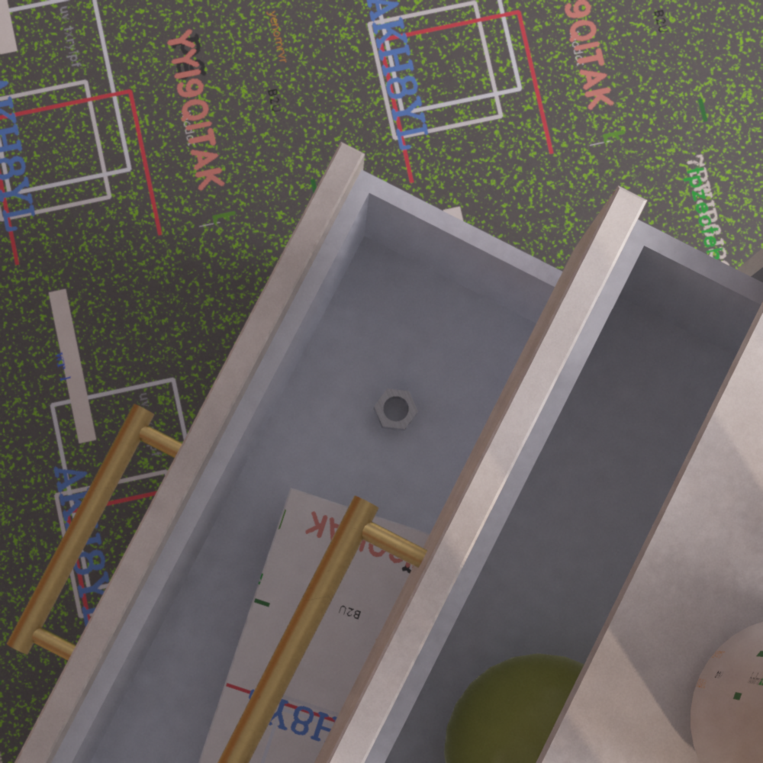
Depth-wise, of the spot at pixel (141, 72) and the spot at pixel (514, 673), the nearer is the spot at pixel (514, 673).
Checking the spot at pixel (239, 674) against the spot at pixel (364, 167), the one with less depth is the spot at pixel (239, 674).
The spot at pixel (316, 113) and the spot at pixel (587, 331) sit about 473 mm from each other.
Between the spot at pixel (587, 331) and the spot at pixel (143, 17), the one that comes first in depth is the spot at pixel (587, 331).
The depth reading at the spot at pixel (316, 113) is 1188 mm.
